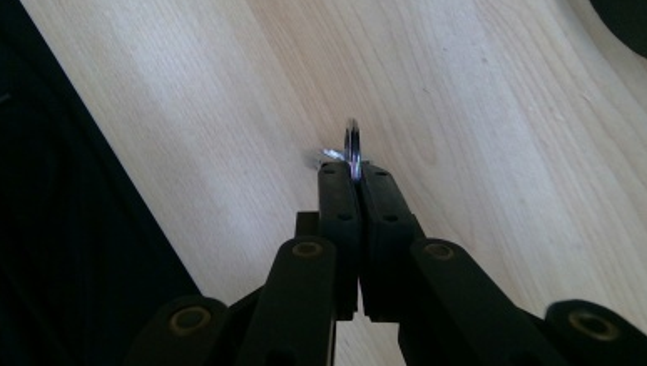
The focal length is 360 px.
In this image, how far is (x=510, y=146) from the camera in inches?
6.87

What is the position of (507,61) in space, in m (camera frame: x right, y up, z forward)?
(0.085, 0.057, 0.168)

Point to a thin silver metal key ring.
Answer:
[353,147]

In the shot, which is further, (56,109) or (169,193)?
(56,109)

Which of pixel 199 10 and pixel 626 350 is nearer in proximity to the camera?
pixel 626 350

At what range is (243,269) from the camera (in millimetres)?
184

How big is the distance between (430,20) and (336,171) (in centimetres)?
9.8

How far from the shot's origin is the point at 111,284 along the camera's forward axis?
213 millimetres

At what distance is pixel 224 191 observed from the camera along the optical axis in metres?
0.177

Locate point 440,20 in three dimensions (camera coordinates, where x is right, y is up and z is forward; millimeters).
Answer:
(54, 74, 165)

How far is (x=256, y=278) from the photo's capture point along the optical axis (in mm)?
184

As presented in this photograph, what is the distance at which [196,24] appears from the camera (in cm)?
16.6

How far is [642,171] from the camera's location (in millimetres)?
176

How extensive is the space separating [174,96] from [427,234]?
139mm

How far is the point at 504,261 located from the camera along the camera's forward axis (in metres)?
0.184

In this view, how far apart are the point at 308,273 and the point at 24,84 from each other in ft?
0.711

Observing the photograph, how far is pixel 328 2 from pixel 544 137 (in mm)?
120

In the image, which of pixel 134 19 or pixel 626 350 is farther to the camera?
pixel 134 19
